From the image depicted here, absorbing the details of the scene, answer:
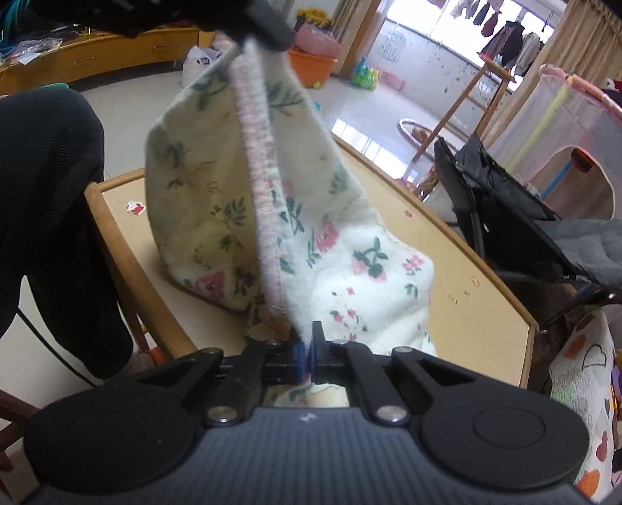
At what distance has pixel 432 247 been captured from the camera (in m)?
0.356

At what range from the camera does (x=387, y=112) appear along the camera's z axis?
91.21 inches

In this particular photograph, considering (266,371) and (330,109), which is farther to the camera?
(330,109)

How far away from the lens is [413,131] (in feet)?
6.857

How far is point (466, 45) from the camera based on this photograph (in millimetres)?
2577

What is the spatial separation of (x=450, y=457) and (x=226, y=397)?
5.2cm

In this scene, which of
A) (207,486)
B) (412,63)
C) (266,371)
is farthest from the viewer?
(412,63)

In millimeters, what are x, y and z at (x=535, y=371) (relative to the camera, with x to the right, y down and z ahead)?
(940, 458, 855)

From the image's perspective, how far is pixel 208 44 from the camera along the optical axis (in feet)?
4.788

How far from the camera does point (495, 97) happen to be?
4.147ft

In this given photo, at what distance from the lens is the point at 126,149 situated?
93.4cm

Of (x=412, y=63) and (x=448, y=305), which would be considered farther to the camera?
(x=412, y=63)

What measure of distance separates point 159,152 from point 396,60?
440.4cm

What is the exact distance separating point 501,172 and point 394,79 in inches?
134.10

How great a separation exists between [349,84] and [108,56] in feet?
7.414

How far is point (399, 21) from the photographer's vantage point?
2865 millimetres

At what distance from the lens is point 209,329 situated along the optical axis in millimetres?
195

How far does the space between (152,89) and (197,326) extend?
5.593ft

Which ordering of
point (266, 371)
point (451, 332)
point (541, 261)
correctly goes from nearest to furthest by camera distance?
1. point (266, 371)
2. point (451, 332)
3. point (541, 261)

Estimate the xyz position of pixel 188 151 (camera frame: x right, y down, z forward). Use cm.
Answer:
(-5.9, -5.5, 12.8)

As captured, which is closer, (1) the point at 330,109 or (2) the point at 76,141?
(2) the point at 76,141

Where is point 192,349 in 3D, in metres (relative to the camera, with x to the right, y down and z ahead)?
(-0.079, 0.060, 0.180)

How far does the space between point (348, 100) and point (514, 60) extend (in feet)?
7.422
